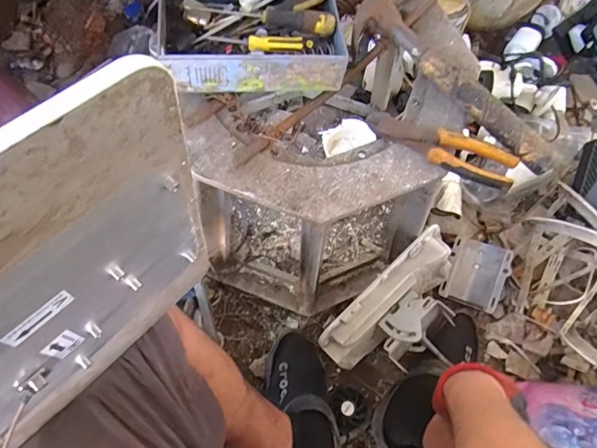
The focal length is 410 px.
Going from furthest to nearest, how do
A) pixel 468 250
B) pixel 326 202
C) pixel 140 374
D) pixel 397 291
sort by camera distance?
1. pixel 468 250
2. pixel 397 291
3. pixel 326 202
4. pixel 140 374

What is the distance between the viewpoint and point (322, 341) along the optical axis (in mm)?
645

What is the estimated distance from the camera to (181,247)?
1.064 feet

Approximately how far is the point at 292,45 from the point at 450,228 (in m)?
0.502

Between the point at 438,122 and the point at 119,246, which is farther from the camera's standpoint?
the point at 438,122

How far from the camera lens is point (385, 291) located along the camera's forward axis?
64.1 cm

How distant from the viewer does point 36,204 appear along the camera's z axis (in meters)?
0.165

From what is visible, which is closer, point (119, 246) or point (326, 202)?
point (119, 246)

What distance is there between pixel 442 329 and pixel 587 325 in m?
0.275

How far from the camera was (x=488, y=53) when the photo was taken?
3.082ft

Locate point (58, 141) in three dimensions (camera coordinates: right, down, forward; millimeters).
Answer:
(-90, -31, 152)

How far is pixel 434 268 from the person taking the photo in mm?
676

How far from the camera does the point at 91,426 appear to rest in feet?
1.154

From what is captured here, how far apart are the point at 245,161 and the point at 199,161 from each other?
0.054m

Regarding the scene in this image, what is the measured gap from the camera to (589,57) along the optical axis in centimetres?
89.7

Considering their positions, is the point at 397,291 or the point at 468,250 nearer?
the point at 397,291

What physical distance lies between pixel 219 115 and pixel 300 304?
0.396 meters

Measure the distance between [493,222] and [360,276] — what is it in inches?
11.51

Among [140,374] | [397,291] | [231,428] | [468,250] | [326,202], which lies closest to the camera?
[140,374]

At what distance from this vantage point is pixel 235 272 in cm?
75.9

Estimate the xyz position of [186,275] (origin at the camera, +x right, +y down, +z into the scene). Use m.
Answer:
(-0.106, 0.048, 0.385)

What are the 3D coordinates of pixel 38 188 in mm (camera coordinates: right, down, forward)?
(-103, -14, 160)

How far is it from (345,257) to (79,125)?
27.37 inches
